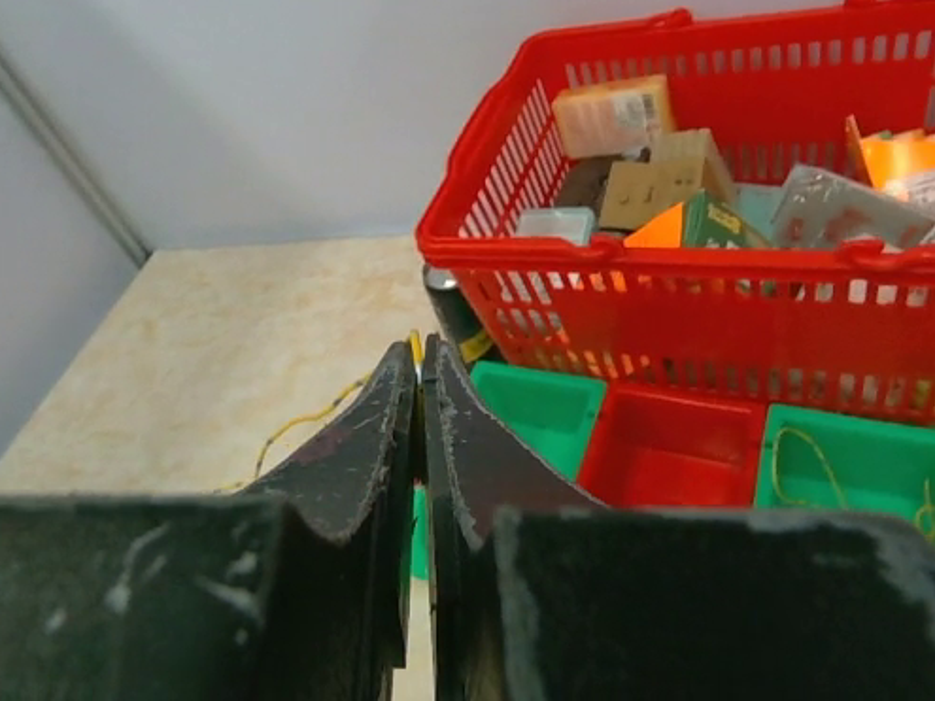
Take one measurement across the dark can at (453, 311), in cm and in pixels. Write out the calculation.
Real span ≈ 10.2 cm
Endpoints: (425, 264), (481, 358)
Span in pixels = √((481 - 425)² + (358 - 264)²) = 109 px
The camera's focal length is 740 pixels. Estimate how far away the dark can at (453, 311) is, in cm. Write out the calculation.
Depth = focal length · real span / span in pixels = 740 · 10.2 / 109 = 69.2 cm
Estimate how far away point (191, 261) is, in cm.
109.0
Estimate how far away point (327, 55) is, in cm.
83.4
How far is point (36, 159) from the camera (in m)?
1.021
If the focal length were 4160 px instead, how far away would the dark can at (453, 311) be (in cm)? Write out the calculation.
Depth = focal length · real span / span in pixels = 4160 · 10.2 / 109 = 389.3 cm
